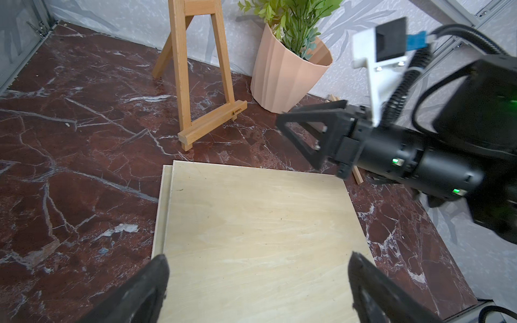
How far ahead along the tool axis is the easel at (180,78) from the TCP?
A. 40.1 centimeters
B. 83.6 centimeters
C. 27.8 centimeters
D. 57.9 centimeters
C
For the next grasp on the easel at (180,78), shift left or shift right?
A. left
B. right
A
